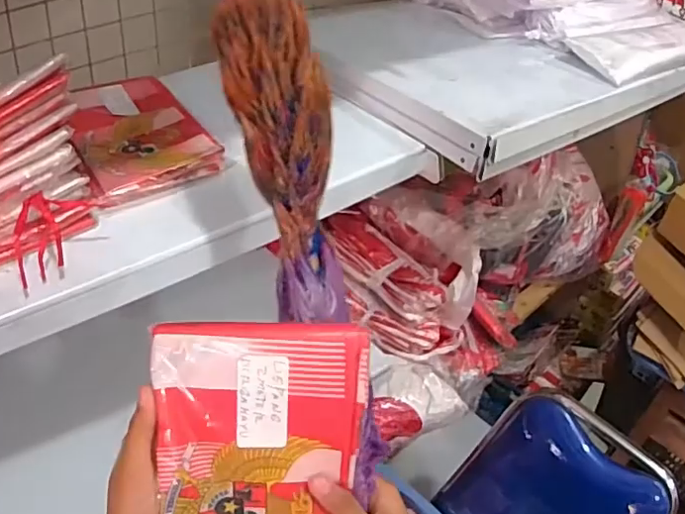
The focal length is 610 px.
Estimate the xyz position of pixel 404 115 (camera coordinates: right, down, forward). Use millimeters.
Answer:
(75, -162, 693)

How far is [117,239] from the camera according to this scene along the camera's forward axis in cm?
50.0

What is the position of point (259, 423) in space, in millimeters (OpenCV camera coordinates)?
(-50, 107, 379)

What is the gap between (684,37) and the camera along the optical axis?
97.7 cm

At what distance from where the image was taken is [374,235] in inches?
42.17

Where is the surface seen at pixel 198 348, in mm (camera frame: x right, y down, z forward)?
(-88, 58, 369)

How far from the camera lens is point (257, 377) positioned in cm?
37.4

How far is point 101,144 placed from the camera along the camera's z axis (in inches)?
22.84

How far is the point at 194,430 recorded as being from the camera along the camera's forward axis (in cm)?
37.5

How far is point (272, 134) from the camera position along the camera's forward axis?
37.9 centimetres

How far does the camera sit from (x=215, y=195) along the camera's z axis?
557 mm

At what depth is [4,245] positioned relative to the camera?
16.80 inches
